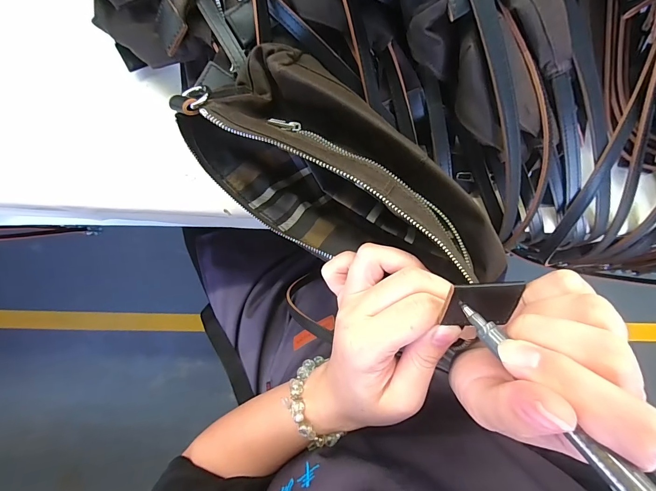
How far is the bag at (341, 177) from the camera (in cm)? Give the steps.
Opposite edges: (247, 59), (500, 277)
Physical span ≈ 21.3 cm
Span in the image = √((500 − 247)² + (277 − 59)²) = 334 px
Focal length ≈ 340 px
Depth = focal length × physical span ÷ span in the image = 340 × 21.3 ÷ 334 = 21.7 cm
